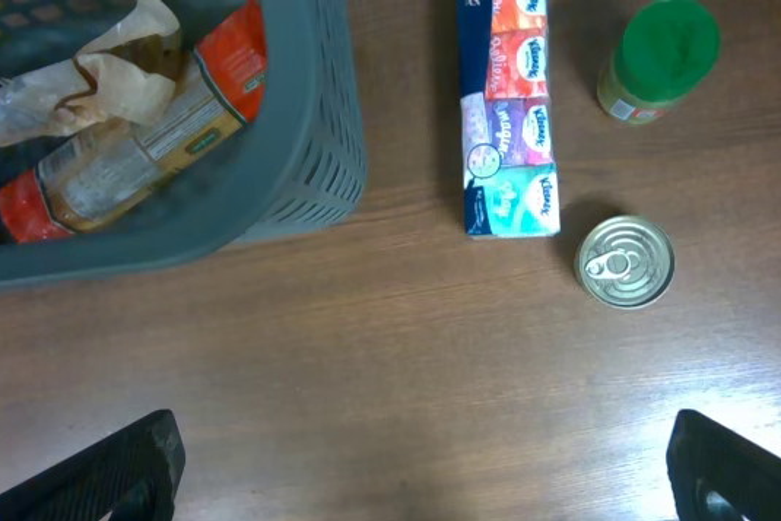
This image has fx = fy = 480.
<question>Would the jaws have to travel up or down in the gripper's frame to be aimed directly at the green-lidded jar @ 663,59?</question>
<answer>Up.</answer>
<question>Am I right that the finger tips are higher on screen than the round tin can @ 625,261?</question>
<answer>No.</answer>
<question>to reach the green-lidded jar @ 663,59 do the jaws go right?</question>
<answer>Yes.</answer>
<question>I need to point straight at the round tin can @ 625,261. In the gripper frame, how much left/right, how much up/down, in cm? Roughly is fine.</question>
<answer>Right 16 cm, down 9 cm.</answer>
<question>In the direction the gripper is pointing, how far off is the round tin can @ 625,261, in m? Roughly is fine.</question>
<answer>0.28 m.</answer>
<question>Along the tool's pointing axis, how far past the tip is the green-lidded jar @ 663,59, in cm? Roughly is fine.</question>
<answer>29 cm.</answer>
